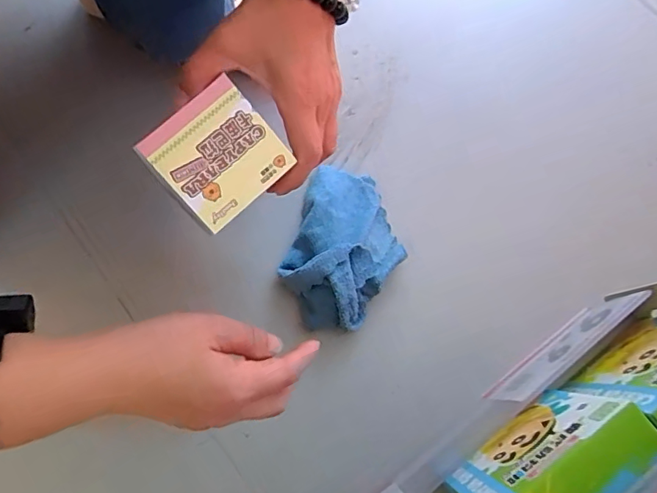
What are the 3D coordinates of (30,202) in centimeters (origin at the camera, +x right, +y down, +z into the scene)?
(-28.9, -4.3, 46.0)

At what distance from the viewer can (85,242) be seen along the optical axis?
1.461 ft

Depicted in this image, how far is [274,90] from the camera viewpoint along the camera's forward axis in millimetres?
298

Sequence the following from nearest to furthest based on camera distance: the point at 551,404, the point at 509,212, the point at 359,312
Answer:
1. the point at 551,404
2. the point at 359,312
3. the point at 509,212

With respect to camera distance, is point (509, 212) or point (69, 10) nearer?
point (69, 10)

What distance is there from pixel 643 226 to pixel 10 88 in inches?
42.44

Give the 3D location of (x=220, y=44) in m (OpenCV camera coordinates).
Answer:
(-0.065, -0.121, 0.290)

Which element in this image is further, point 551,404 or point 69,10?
point 69,10

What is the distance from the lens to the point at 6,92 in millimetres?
488

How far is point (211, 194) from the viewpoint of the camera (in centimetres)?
28.9

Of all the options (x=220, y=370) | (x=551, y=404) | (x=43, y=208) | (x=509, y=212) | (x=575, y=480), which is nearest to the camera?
(x=575, y=480)

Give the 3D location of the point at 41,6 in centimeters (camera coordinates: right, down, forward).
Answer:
(-30.7, -25.7, 50.9)

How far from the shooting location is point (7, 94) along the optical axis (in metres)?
0.488

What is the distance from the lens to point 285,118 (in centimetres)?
30.0

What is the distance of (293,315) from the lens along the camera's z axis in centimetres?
44.1

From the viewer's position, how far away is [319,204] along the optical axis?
0.436 m

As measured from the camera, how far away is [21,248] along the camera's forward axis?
0.440m

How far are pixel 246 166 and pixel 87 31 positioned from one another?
33.6 centimetres

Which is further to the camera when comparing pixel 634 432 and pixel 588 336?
pixel 588 336

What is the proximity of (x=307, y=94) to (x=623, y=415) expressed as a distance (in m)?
0.229

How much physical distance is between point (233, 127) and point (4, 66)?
364 millimetres

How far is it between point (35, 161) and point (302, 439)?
439 mm

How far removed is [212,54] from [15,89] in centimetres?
32.7
